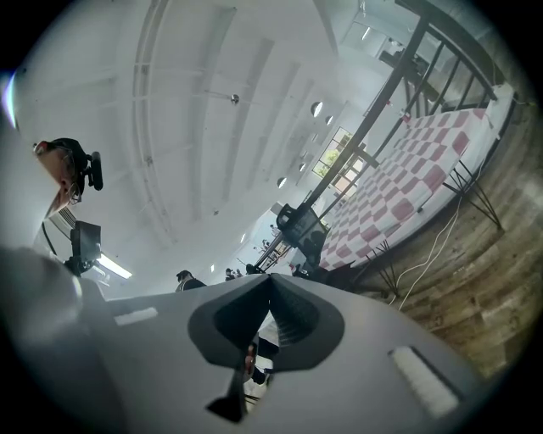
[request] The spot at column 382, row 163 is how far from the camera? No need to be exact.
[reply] I'd estimate 0.80 m.
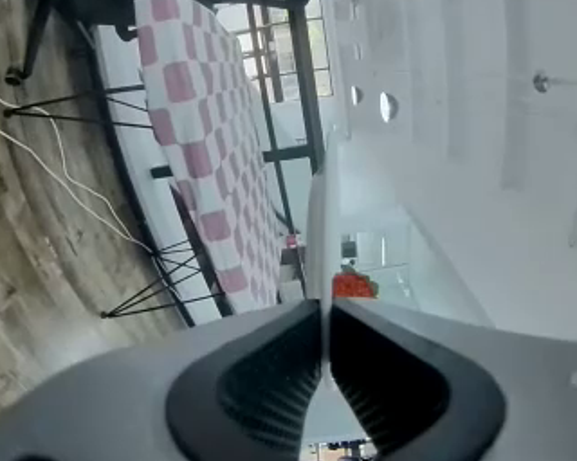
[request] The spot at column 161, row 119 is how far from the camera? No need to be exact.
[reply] I'd estimate 0.59 m.
